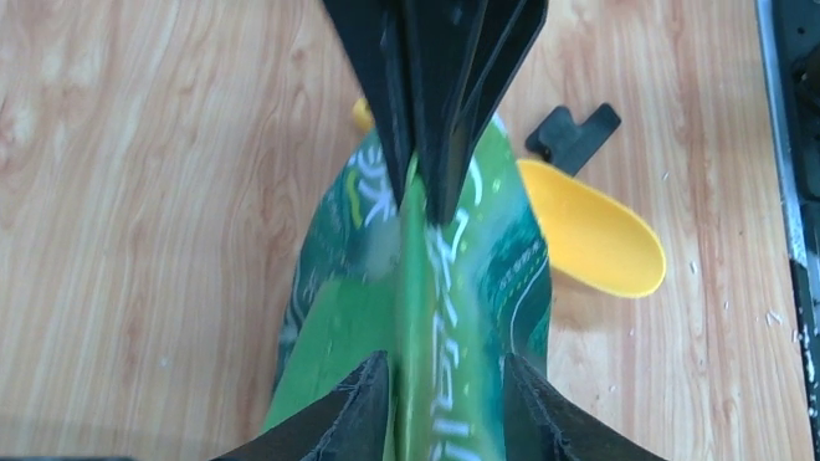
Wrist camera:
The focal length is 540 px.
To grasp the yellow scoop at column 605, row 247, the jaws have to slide right.
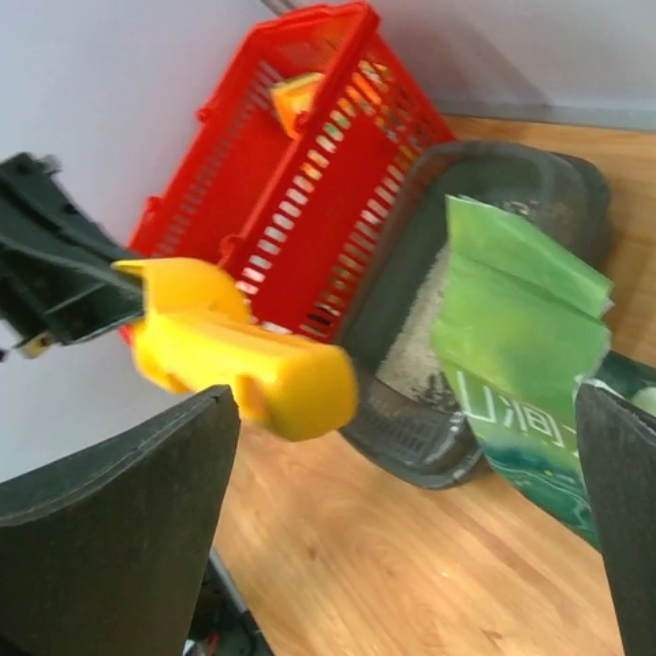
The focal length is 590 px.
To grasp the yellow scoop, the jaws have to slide left.
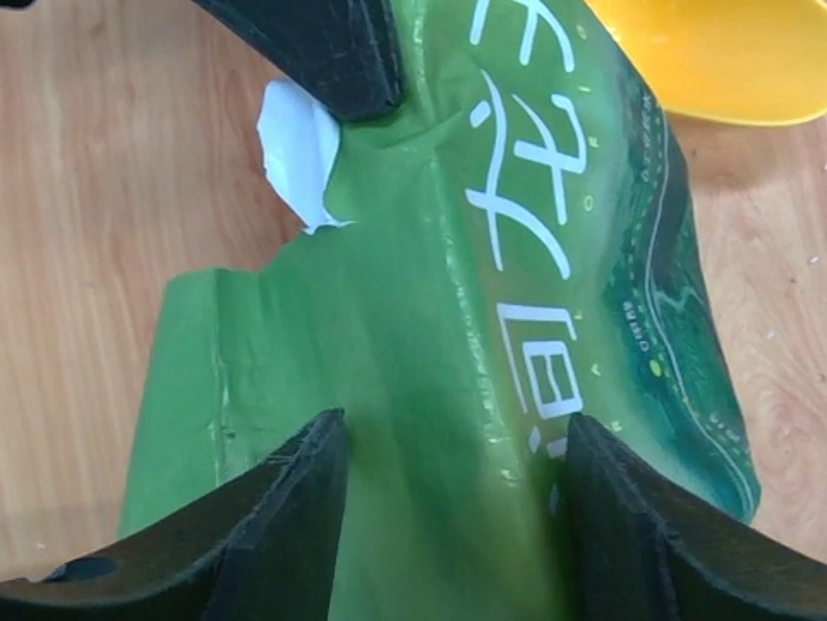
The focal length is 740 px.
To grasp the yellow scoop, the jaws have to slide right.
